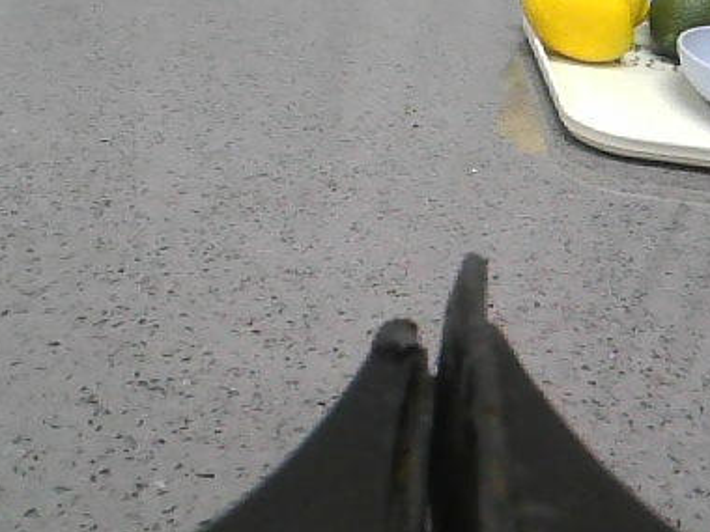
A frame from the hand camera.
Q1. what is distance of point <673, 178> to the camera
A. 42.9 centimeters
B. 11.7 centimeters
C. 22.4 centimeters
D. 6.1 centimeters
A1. A

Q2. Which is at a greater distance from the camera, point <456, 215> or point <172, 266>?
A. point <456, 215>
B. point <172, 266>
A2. A

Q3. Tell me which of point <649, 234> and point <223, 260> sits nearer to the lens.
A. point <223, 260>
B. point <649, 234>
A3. A

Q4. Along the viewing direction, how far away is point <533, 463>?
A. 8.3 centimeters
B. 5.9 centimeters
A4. A

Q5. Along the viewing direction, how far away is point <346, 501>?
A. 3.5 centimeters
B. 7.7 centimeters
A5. B

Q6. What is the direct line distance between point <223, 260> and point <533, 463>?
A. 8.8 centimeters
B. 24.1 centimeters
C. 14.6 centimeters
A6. B

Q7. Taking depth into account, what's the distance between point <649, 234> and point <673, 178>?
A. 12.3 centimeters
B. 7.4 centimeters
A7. B

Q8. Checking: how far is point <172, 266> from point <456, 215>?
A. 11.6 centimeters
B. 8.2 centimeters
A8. A

